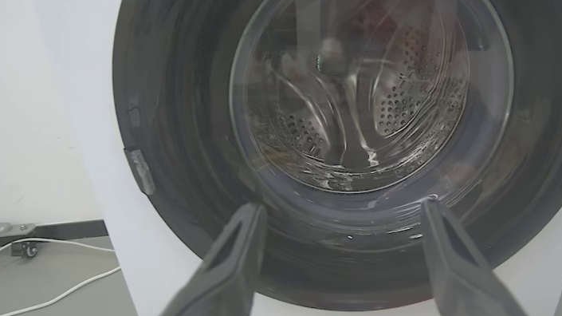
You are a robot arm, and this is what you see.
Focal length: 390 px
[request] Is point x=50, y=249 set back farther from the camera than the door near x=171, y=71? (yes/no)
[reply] Yes
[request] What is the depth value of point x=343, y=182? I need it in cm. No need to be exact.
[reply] About 49 cm
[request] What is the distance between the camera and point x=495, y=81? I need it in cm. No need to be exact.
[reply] About 40 cm
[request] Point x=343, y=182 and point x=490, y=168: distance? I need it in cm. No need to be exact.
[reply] About 18 cm
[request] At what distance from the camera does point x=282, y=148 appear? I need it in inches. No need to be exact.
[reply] About 18 in
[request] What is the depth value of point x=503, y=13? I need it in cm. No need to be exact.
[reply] About 35 cm
